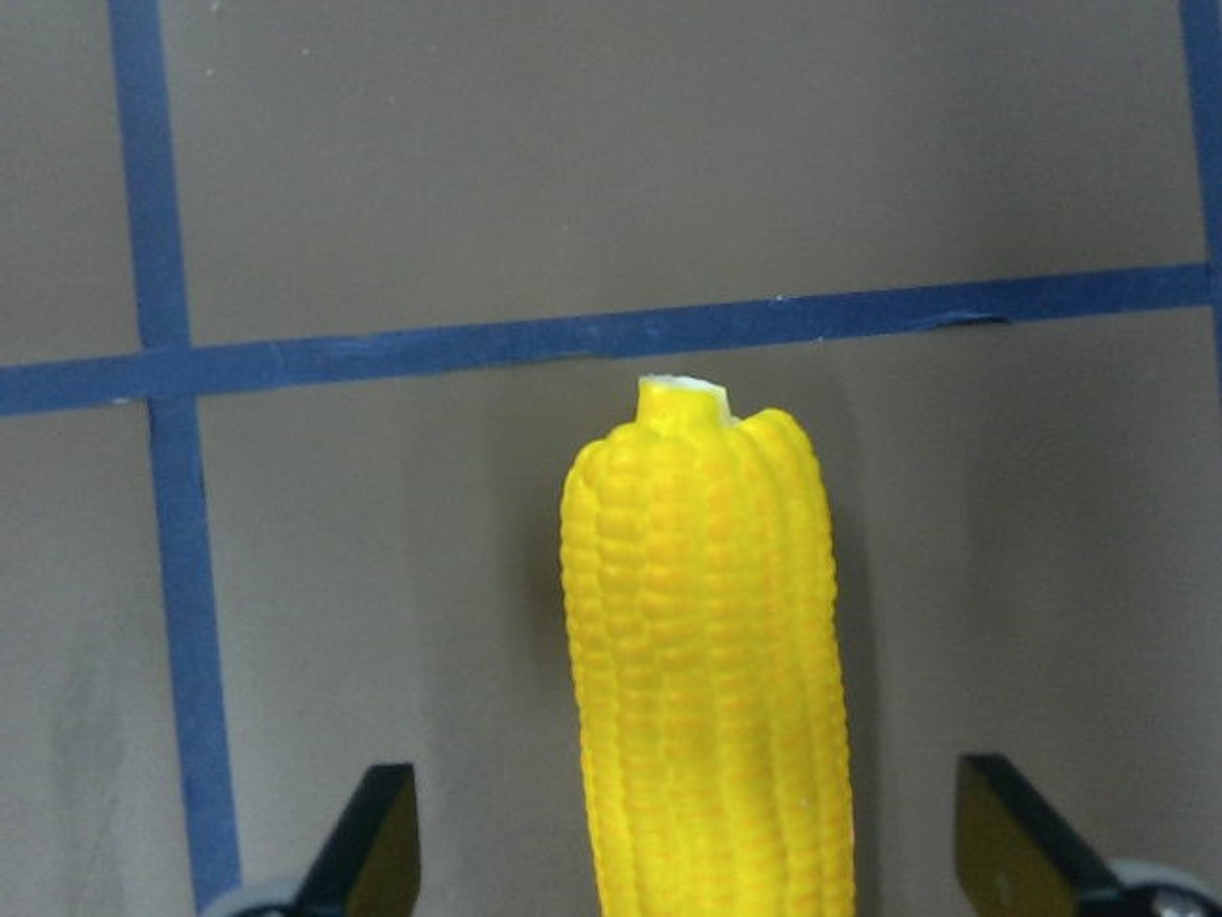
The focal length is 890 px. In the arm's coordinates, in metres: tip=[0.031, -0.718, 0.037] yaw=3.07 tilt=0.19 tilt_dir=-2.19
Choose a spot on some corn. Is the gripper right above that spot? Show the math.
Corn: at (697, 564)
Going straight down, the gripper lands at: (680, 780)
Gap right in the picture: about 0.002 m
Gap up in the picture: about 0.039 m
Picture right, in the arm's axes = (cos(yaw), sin(yaw)) = (cos(3.07), sin(3.07)) = (-0.997, 0.072)
Picture up, in the arm's axes = (-sin(yaw), cos(yaw)) = (-0.072, -0.997)
Move = gap right * picture right + gap up * picture up = 0.002 * (-0.997, 0.072) + 0.039 * (-0.072, -0.997) = (-0.005, -0.039) m
New position = tip + move = (0.031, -0.718) + (-0.005, -0.039) = (0.026, -0.757) m
Distance to move = sqrt((-0.005)^2 + (-0.039)^2) = 0.039 m
Lined up (within 0.02 m)? 0.039 >= 0.02, so no
